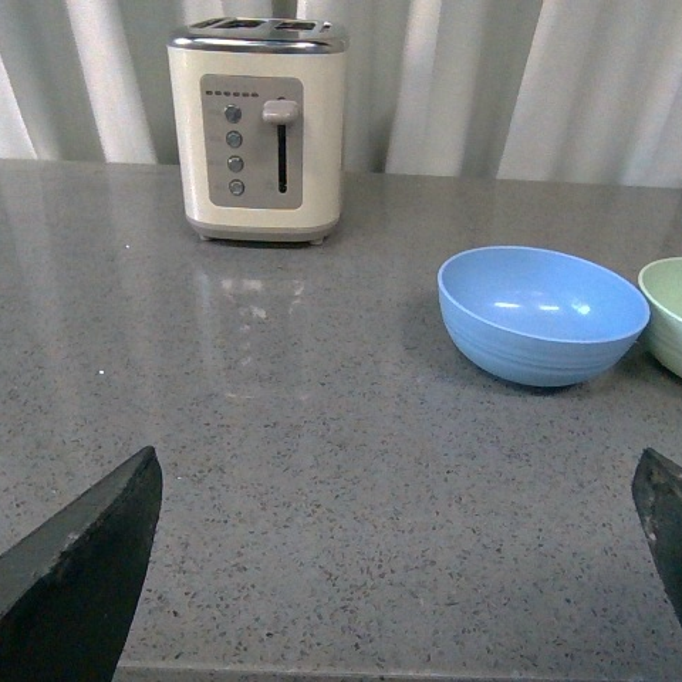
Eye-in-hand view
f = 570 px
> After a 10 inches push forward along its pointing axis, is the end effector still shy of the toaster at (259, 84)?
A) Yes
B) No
A)
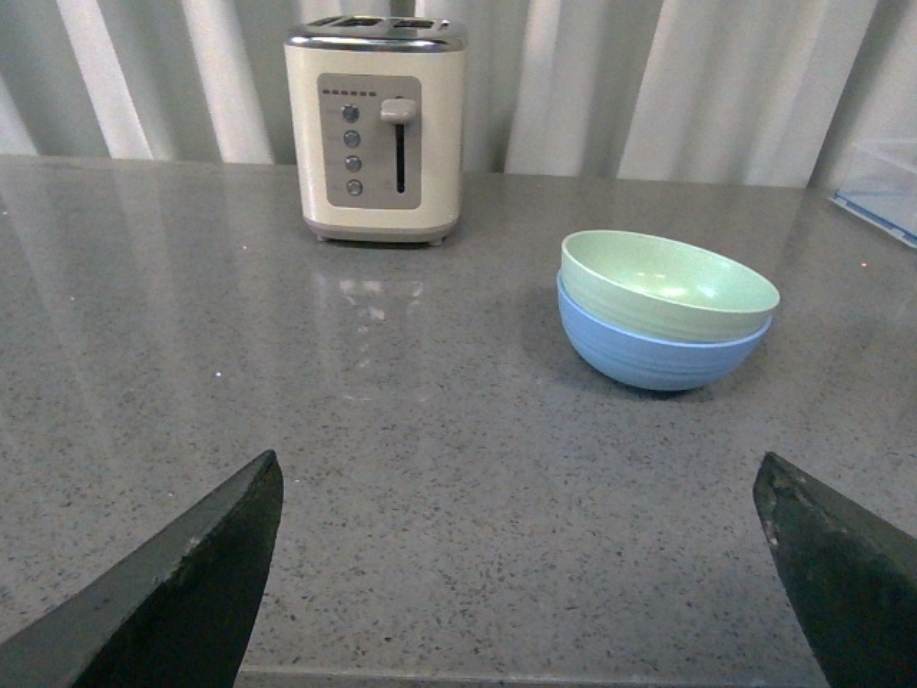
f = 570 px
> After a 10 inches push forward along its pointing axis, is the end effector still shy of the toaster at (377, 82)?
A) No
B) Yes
B)
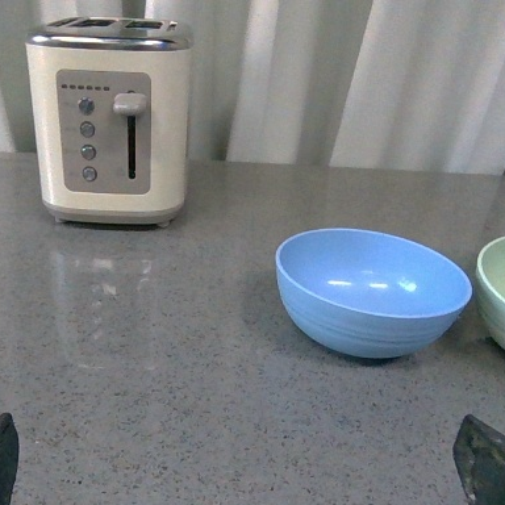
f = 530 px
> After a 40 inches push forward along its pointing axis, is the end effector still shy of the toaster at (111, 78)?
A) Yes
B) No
B)
